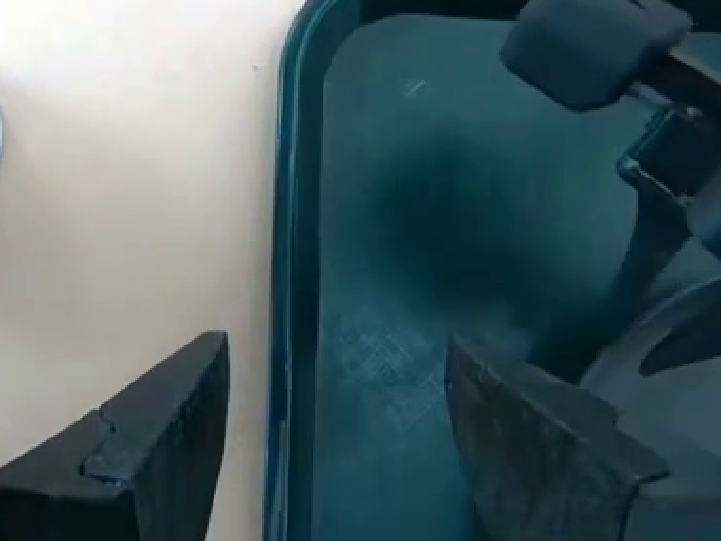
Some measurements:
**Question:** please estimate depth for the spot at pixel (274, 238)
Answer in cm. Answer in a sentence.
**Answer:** The image puts the spot at pixel (274, 238) at a depth of 25.2 cm.

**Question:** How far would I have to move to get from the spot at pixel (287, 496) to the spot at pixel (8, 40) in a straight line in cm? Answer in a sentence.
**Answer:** Measured point to point, the spot at pixel (287, 496) and the spot at pixel (8, 40) are 23.5 cm apart.

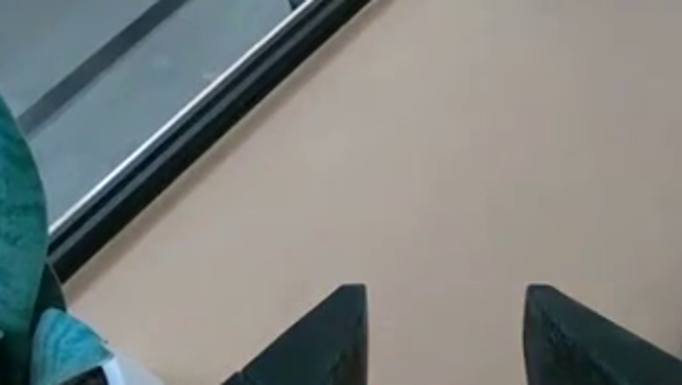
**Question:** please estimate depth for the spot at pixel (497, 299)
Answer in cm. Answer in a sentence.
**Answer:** The image puts the spot at pixel (497, 299) at a depth of 36.3 cm.

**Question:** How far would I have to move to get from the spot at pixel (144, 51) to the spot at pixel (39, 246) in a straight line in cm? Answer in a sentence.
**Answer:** Measured point to point, the spot at pixel (144, 51) and the spot at pixel (39, 246) are 173.1 cm apart.

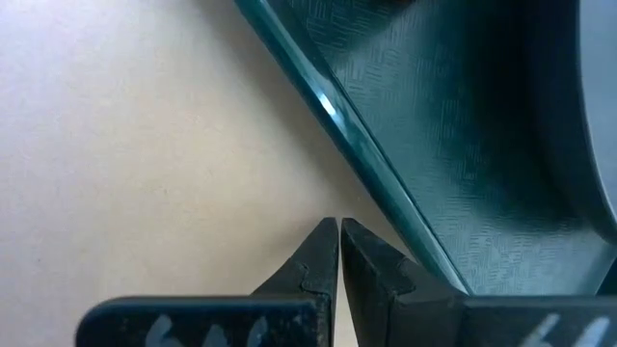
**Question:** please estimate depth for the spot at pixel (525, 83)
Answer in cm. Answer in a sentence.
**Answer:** The image puts the spot at pixel (525, 83) at a depth of 13.5 cm.

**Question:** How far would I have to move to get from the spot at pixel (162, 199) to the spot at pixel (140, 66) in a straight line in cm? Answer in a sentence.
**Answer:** Measured point to point, the spot at pixel (162, 199) and the spot at pixel (140, 66) are 3.8 cm apart.

